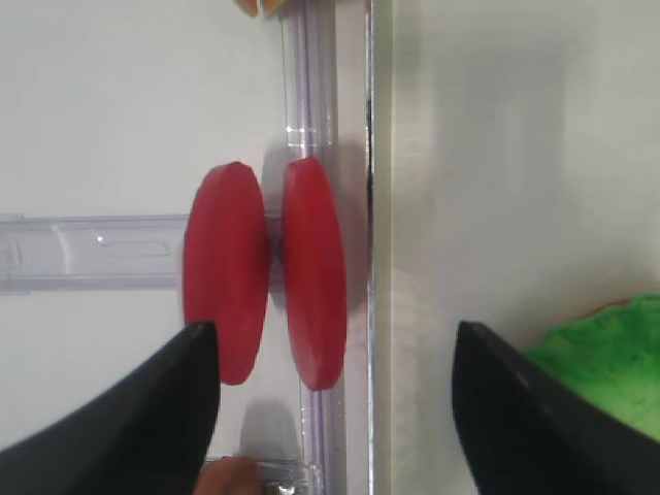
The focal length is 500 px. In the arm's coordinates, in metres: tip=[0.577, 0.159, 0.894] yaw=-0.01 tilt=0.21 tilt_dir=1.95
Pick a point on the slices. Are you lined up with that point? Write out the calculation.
Slices: pixel (315, 270)
Going straight down, the gripper lands at: (342, 299)
Gap right in the image ≈ -0.008 m
Gap up in the image ≈ 0.008 m
Image right, in the arm's axes = (cos(yaw), sin(yaw)) = (cos(-0.01), sin(-0.01)) = (1.000, -0.010)
Image up, in the arm's axes = (-sin(yaw), cos(yaw)) = (0.010, 1.000)
Move = gap right × image right + gap up × image up = -0.008 × (1.000, -0.010) + 0.008 × (0.010, 1.000) = (-0.008, 0.008) m
Goal = tip + move = (0.577, 0.159) + (-0.008, 0.008) = (0.569, 0.167) m
Distance to move = √((-0.008)² + 0.008²) = 0.011 m
Lined up (within 0.02 m)? 0.011 < 0.02, so yes
